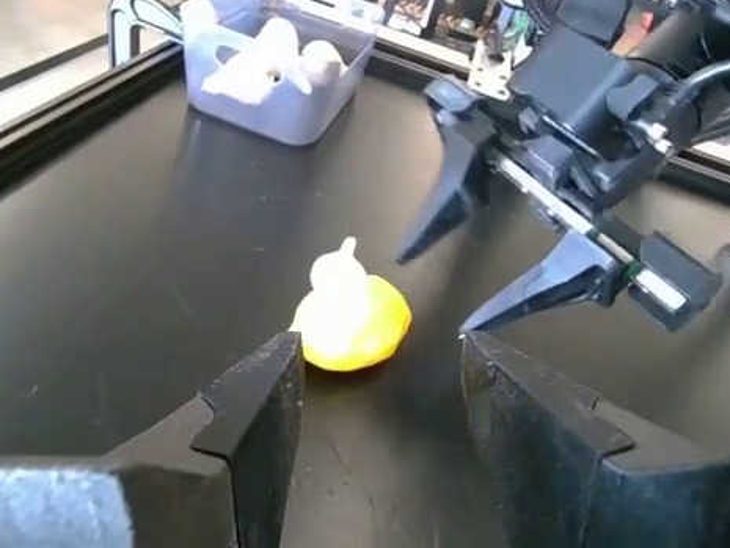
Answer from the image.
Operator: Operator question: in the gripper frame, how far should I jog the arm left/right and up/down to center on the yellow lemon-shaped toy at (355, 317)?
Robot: 0.2 inches to the left / 2.3 inches down.
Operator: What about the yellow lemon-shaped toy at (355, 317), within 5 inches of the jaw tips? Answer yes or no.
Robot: No.
